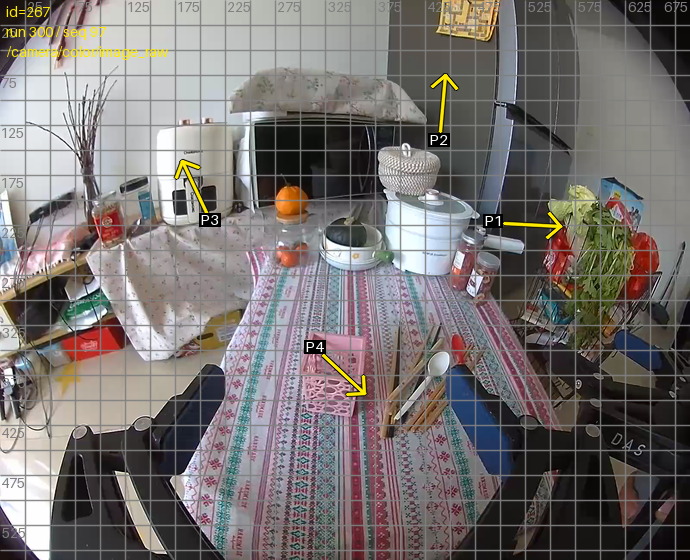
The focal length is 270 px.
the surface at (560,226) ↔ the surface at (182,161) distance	38.7 inches
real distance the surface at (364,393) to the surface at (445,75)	39.7 inches
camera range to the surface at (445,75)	25.2 inches
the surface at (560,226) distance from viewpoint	18.2 inches
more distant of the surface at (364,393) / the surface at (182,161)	The surface at (182,161)
